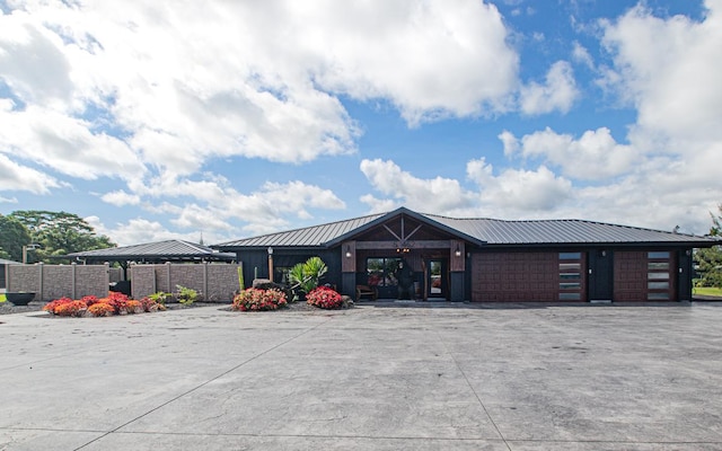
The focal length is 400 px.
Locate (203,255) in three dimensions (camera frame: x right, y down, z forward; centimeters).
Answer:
(-922, 175, 2345)

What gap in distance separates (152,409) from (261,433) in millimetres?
1608

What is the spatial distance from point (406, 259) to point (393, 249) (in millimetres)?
1872

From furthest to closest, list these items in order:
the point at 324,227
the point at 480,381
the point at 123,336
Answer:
the point at 324,227
the point at 123,336
the point at 480,381

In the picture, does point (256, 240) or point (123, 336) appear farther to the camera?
point (256, 240)

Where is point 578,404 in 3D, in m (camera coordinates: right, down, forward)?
(2.68, 2.20, 4.94)

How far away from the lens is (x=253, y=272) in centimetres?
1948

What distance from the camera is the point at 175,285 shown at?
63.1ft

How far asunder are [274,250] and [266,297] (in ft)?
12.2

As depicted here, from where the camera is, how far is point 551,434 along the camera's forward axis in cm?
405

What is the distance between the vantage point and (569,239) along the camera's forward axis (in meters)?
18.2

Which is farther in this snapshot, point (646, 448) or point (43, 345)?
point (43, 345)

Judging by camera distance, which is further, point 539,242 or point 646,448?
point 539,242

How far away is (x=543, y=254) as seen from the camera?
18.6 m

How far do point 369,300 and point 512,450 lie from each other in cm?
1598

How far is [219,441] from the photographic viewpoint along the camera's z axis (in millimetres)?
3893

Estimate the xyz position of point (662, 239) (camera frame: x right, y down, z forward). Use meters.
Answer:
(13.44, 0.63, 17.83)

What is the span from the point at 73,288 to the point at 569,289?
23.6 meters

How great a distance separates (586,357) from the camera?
24.3ft

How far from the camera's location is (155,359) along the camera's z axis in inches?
292

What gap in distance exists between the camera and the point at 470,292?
18.6 metres

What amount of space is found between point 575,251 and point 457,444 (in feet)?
56.7

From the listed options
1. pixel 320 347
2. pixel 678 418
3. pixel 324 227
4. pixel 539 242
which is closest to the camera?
pixel 678 418
